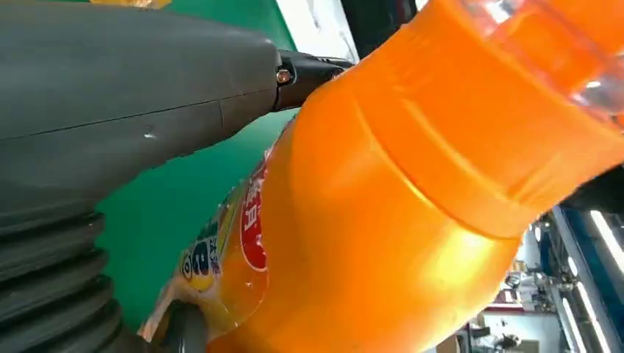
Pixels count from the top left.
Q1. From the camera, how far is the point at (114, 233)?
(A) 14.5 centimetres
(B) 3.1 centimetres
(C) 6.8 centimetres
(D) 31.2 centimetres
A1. D

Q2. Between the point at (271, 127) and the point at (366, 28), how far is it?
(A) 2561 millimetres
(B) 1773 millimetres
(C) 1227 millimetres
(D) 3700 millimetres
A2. C

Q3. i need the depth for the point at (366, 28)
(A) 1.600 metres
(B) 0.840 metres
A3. A

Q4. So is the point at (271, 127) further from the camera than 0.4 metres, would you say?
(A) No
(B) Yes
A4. B

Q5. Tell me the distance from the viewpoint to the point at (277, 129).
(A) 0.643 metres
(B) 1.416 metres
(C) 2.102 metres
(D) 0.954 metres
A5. A

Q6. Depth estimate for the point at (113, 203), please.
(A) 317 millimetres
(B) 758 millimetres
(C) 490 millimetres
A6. A

